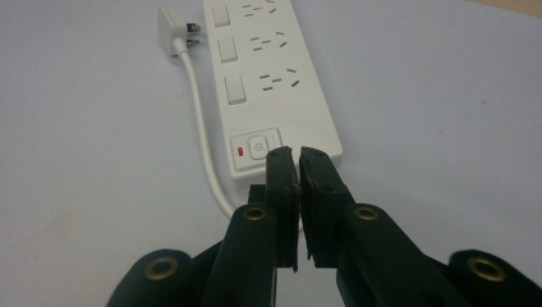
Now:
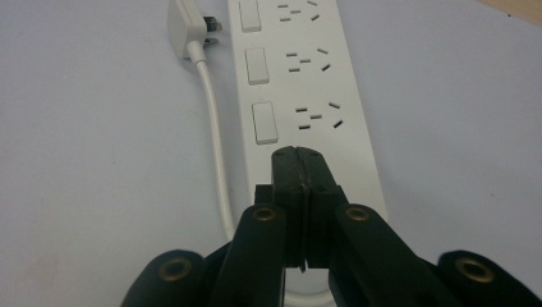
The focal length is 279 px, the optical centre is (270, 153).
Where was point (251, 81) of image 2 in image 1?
[223, 60]
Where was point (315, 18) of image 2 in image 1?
[272, 11]
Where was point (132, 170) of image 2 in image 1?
[131, 143]
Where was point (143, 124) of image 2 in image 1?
[140, 108]
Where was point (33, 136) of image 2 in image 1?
[53, 125]
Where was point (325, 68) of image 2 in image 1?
[282, 45]
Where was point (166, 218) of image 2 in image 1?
[160, 176]
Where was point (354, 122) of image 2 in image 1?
[309, 81]
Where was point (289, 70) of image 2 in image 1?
[253, 50]
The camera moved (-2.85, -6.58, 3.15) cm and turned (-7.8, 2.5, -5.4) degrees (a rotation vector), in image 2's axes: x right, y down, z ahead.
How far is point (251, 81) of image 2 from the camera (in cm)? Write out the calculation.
Match in image 1: (223, 60)
Lens distortion: small
Corrected for the turn = (223, 60) rotated by (7.8, -2.5, 5.4) degrees = (219, 10)
Parallax in y = 10 - 81 = -71 px
Pixels from centre = 10 - 153 = -143 px
Depth = (focal length * move down - pixels from centre * move ahead) / parallax = (279 * (-6.58) - (-143) * 3.15) / (-71) = (-1835.82 - (-450.45)) / (-71) = -1385.37 / (-71) = 19.5 cm
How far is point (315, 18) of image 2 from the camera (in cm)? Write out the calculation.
Match in image 1: (272, 11)
Lens distortion: small
Corrected for the turn = (272, 11) rotated by (7.8, -2.5, 5.4) degrees = (276, -40)
Parallax in y = -40 - 18 = -58 px
Pixels from centre = -40 - 153 = -193 px
Depth = (focal length * move down - pixels from centre * move ahead) / parallax = (279 * (-6.58) - (-193) * 3.15) / (-58) = (-1835.82 - (-607.95)) / (-58) = -1227.87 / (-58) = 21.2 cm
